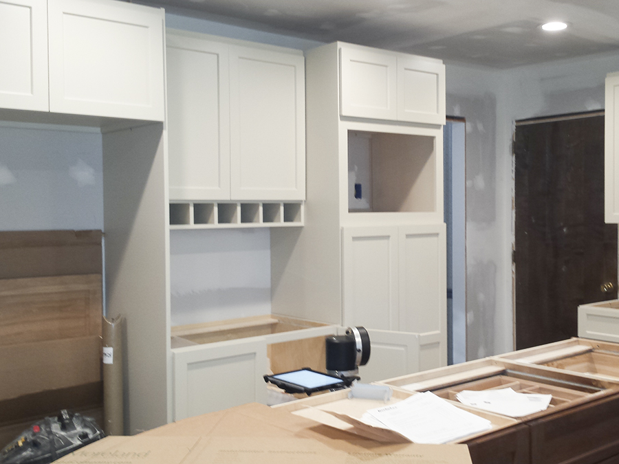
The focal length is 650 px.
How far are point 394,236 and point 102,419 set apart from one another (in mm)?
1786

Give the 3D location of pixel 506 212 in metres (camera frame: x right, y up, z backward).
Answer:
(1.56, 0.15, -5.10)

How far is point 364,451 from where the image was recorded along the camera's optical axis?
1.50 m

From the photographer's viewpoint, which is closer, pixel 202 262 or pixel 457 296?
pixel 202 262

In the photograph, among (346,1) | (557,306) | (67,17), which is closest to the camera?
(67,17)

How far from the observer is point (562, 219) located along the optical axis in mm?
4733

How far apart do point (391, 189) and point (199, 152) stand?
143 centimetres

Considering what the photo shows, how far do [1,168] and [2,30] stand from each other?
74cm

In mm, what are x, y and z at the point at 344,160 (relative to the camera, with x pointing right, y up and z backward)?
(191, 383, -3501)

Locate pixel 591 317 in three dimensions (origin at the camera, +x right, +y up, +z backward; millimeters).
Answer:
(1739, -530, -3935)

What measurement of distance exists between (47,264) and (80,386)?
597 millimetres

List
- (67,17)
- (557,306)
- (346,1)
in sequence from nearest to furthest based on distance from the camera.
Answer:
(67,17) → (346,1) → (557,306)

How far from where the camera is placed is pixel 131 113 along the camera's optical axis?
2.83m

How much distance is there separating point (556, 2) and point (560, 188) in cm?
185

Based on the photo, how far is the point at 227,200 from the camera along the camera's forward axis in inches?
132

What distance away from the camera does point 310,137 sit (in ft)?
11.9

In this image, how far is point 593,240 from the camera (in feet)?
14.9

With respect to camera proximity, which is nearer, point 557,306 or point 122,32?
point 122,32

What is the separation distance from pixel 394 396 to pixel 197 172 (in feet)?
5.33

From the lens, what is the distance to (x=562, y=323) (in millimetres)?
4755

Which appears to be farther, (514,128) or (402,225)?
(514,128)

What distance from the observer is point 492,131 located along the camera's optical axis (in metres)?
5.09

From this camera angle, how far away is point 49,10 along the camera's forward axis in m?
2.62
